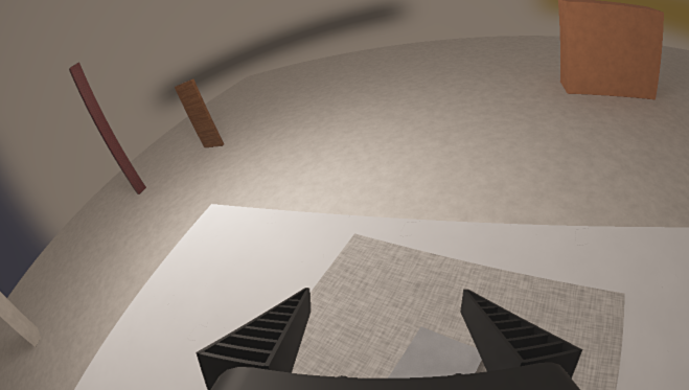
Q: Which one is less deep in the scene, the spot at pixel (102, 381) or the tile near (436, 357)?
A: The tile near (436, 357).
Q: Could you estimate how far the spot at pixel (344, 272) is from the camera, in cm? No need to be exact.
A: 40 centimeters.
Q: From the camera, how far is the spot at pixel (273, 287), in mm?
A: 410 millimeters.
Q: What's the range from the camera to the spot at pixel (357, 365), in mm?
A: 288 millimeters.
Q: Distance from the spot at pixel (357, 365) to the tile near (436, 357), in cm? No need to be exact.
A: 8 centimeters.
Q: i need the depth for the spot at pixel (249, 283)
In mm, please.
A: 426 millimeters.
